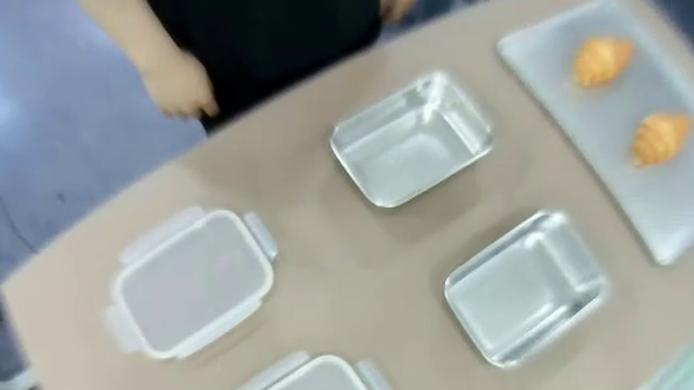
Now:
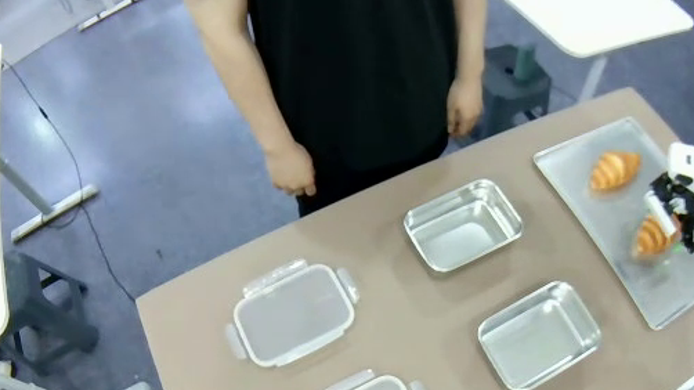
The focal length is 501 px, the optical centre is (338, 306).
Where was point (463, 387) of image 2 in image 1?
[429, 362]
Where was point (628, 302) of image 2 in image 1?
[628, 230]
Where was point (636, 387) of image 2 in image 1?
[644, 341]
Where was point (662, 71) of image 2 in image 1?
out of view
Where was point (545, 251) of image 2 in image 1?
[521, 167]
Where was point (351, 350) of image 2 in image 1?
[274, 325]
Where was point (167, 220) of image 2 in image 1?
[66, 157]
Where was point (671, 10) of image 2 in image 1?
out of view
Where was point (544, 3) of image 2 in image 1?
out of view
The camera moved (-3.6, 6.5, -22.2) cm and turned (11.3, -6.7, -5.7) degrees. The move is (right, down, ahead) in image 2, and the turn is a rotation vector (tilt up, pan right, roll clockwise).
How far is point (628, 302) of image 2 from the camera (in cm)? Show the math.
Same point in image 1: (628, 230)
Lens distortion: too large to triangulate
Estimated depth ~ 79.6 cm
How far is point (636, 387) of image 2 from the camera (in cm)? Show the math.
Same point in image 1: (644, 341)
Lens distortion: too large to triangulate
Estimated depth ~ 73.9 cm
